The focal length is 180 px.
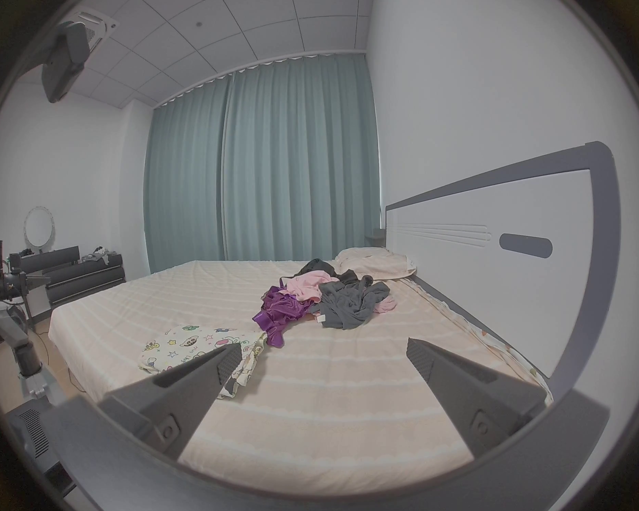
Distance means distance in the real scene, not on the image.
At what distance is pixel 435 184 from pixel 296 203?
53.51 inches

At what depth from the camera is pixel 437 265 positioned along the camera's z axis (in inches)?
26.09

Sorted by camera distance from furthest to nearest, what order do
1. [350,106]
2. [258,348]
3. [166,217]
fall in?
[166,217], [350,106], [258,348]

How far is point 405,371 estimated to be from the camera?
317 mm

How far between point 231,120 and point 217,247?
5.061 ft

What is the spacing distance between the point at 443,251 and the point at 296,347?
64.2 centimetres

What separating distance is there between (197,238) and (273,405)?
222.8cm

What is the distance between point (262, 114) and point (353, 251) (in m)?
1.85

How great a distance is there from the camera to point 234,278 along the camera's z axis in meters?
1.06

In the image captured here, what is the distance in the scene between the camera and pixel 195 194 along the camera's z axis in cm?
182.9

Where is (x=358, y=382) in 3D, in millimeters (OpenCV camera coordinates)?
(80, 256, 307)

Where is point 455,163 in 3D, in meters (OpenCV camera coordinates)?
(0.486, -0.329, 0.491)

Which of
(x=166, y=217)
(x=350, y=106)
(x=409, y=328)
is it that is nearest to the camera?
(x=409, y=328)

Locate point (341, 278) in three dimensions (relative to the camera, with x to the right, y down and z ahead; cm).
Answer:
(9.9, 10.7, 80.5)

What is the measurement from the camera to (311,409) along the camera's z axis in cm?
24.8

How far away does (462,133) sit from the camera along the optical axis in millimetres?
414

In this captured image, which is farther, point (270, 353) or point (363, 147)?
point (363, 147)

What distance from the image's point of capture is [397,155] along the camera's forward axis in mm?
1104

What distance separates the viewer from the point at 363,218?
182.2cm

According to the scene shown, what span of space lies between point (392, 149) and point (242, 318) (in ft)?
4.89

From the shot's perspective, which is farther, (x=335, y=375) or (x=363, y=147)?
(x=363, y=147)

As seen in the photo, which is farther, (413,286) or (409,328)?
(413,286)

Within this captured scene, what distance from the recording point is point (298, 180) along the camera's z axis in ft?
5.68
